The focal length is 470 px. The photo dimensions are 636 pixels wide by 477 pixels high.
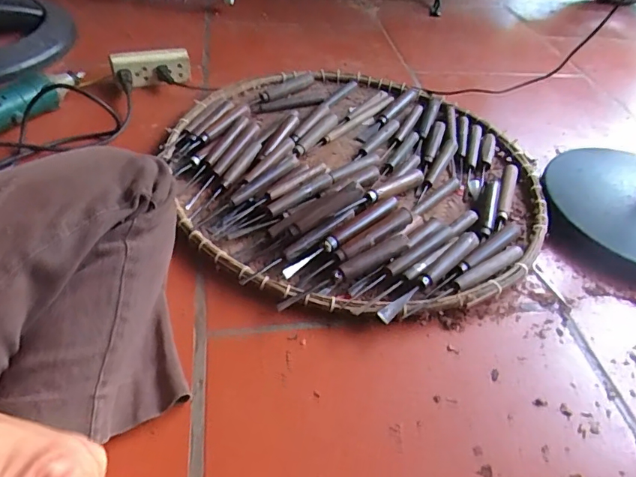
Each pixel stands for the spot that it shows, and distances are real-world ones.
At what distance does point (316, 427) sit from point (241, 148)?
0.400 metres

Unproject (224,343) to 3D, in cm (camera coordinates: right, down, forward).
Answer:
(-9.6, 10.8, 47.7)

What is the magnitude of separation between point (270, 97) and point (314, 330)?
0.470 m

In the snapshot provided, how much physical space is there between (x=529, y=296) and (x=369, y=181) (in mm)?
255

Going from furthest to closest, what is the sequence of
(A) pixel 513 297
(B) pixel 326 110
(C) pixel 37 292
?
(B) pixel 326 110 → (A) pixel 513 297 → (C) pixel 37 292

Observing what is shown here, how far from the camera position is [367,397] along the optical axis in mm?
441

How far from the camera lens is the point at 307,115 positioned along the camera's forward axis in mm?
792

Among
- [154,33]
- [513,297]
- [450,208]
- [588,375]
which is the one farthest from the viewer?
[154,33]

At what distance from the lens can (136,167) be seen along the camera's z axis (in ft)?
1.406

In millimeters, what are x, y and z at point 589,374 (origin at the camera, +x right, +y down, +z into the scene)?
(285, 143, 487)

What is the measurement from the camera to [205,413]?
0.424 metres

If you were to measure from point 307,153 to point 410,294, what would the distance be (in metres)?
0.311

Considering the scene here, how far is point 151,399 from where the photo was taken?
405 millimetres

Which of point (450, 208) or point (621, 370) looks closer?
point (621, 370)

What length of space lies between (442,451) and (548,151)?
571 millimetres

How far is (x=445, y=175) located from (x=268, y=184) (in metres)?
0.289

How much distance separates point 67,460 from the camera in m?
0.163

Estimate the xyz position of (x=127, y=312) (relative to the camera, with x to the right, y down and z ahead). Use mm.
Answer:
(-157, 61, 382)

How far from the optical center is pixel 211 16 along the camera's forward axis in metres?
1.069

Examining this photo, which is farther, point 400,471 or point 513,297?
point 513,297

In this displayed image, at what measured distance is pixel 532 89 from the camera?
0.986m

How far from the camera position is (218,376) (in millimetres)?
449
